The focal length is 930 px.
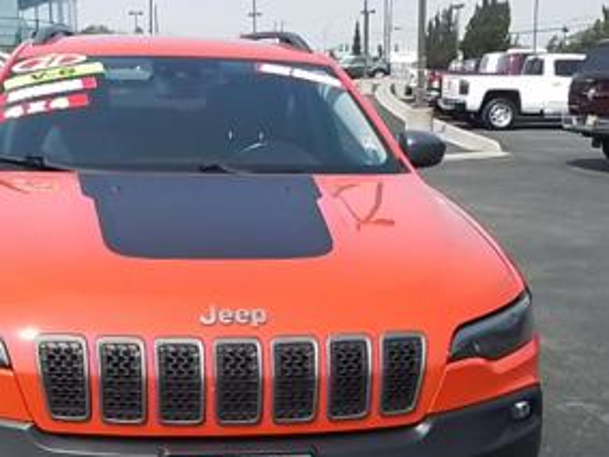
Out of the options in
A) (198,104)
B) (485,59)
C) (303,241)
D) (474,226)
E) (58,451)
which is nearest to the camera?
(58,451)

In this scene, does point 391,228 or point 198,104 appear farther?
point 198,104

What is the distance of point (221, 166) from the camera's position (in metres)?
3.48

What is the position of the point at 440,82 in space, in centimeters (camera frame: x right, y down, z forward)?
(356, -385, 2531)

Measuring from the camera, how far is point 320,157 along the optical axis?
372 cm

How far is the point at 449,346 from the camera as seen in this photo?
2.46 metres

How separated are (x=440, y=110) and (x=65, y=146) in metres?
23.0

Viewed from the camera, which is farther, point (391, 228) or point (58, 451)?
point (391, 228)

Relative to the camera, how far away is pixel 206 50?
14.1 feet

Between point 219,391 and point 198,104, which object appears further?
point 198,104

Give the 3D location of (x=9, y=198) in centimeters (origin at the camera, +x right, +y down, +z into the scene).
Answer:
(-96, -10, 297)

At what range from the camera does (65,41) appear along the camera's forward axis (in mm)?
4637

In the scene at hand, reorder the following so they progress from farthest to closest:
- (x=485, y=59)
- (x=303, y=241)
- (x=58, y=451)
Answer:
(x=485, y=59) → (x=303, y=241) → (x=58, y=451)

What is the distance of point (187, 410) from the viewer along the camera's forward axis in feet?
7.32

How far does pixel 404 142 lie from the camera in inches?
172

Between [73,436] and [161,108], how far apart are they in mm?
1879

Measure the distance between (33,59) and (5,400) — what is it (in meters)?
2.39

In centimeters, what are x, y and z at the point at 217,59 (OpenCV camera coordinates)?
(-39, -75, 417)

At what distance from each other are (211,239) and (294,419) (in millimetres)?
642

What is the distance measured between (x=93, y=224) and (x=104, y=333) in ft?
2.00

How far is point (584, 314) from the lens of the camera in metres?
6.32

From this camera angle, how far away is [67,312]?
2.26m

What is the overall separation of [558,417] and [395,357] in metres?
2.32
